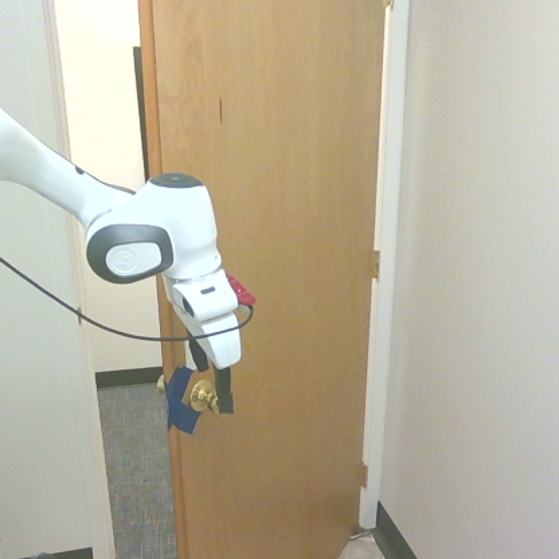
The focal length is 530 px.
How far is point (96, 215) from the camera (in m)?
0.70
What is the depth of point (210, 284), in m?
0.73
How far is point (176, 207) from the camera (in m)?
0.67
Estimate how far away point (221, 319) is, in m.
0.72
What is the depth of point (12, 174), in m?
0.66
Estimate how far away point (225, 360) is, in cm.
73.1
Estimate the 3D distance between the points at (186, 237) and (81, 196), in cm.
17.2
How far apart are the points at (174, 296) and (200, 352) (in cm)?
16.5
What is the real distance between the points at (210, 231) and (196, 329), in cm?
15.9
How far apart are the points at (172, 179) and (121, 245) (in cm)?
10.9
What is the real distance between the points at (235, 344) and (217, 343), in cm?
2.9
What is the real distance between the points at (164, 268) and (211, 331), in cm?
10.5
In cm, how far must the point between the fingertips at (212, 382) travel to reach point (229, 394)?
5.0
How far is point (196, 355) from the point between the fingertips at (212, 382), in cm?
5.3
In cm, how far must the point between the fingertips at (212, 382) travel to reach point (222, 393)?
5.3
